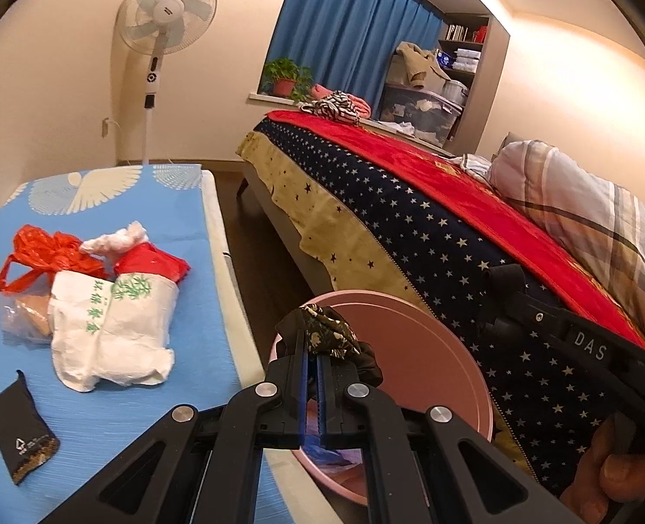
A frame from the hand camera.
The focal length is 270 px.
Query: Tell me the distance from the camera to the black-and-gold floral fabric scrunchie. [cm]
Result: The black-and-gold floral fabric scrunchie sits about 10.7 cm away.
